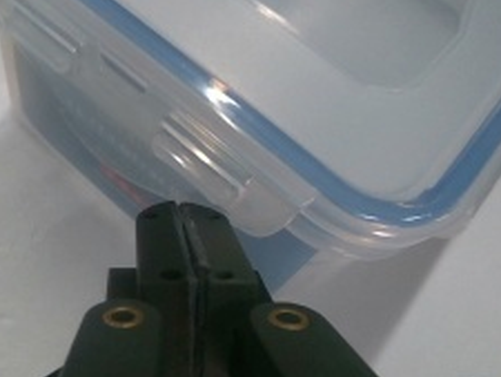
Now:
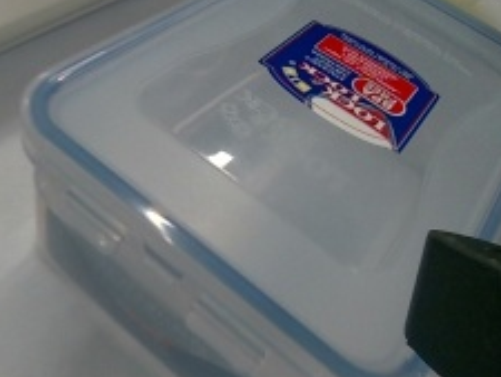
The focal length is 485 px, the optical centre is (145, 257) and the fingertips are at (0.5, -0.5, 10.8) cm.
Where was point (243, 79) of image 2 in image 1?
out of view
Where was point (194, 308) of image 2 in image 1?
[161, 130]
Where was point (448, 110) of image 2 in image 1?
out of view
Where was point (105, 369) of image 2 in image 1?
[85, 238]
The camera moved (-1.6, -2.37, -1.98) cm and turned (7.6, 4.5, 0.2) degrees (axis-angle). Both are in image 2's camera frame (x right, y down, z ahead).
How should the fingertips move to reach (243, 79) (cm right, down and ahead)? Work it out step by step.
Match in image 1: out of view, so can't triangulate
Depth by eye ≈ 14.9 cm
Right of the camera = (x - centre x) × depth / focal length = (243 - 145) × 14.9 / 485 = 3.0 cm
Down from the camera = (y - centre y) × depth / focal length = (79 - 257) × 14.9 / 485 = -5.5 cm
From the fingertips = (right, down, depth) - fingertips = (3.0, -5.5, 14.9) - (0.5, -0.5, 10.8) = (2.5, -5.0, 4.1) cm
Would closing now pinch that exact spot? no
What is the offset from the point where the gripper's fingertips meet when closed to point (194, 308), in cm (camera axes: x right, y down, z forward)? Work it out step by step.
Match in image 1: (161, 130)
Lens distortion: small
Without the rotation = (161, 130) rotated by (-7.6, -4.5, -0.2) degrees = (123, 197)
Disparity in y = 197 - 308 = -111 px
Pixels from centre = 197 - 257 = -60 px
Depth = (focal length × move down - pixels from centre × move ahead) / disparity = (485 × (-2.37) - (-60) × (-1.98)) / (-111) = (-1149.45 - 118.8) / (-111) = -1268.25 / (-111) = 11.4 cm
Right of the camera = (x - centre x) × depth / focal length = (194 - 145) × 11.4 / 485 = 1.2 cm
Down from the camera = (y - centre y) × depth / focal length = (308 - 257) × 11.4 / 485 = 1.2 cm
From the fingertips = (right, down, depth) - fingertips = (1.2, 1.2, 11.4) - (0.5, -0.5, 10.8) = (0.7, 1.7, 0.6) cm
Would closing now pinch that exact spot? maybe
